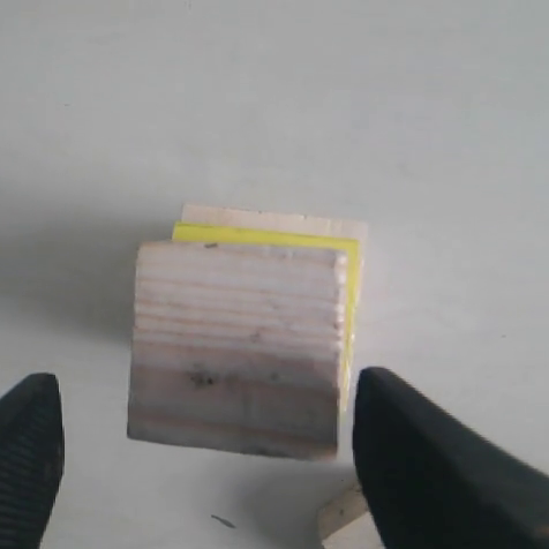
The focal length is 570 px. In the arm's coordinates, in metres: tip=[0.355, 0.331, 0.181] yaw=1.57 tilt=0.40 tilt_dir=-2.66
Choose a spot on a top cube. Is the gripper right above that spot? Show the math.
Top cube: at (237, 347)
Spot straight below the gripper: (217, 398)
Error right in the picture ≈ 0.004 m
Error up in the picture ≈ 0.012 m
Picture right, in the arm's axes = (cos(yaw), sin(yaw)) = (cos(1.57), sin(1.57)) = (0.001, 1.000)
Picture up, in the arm's axes = (-sin(yaw), cos(yaw)) = (-1.000, 0.001)
Move = error right × picture right + error up × picture up = 0.004 × (0.001, 1.000) + 0.012 × (-1.000, 0.001) = (-0.012, 0.004) m
New position = tip + move = (0.355, 0.331) + (-0.012, 0.004) = (0.343, 0.335) m
Length of the move = √((-0.012)² + 0.004²) = 0.013 m
Lined up (within 0.02 m)? 0.013 < 0.02, so yes
